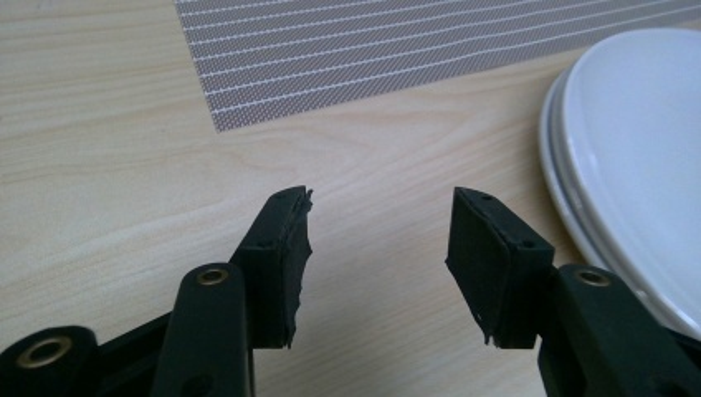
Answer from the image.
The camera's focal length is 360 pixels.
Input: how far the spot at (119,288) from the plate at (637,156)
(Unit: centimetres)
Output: 24.6 centimetres
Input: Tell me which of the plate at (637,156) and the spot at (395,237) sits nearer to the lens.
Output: The spot at (395,237)
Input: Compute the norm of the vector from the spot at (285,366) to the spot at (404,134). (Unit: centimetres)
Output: 11.7 centimetres
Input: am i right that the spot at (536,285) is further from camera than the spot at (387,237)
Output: No
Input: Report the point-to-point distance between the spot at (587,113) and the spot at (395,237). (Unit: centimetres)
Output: 11.8 centimetres
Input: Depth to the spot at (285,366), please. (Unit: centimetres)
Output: 12.5 centimetres
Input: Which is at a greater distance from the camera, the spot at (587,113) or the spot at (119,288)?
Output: The spot at (587,113)
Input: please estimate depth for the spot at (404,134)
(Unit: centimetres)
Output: 18.0 centimetres
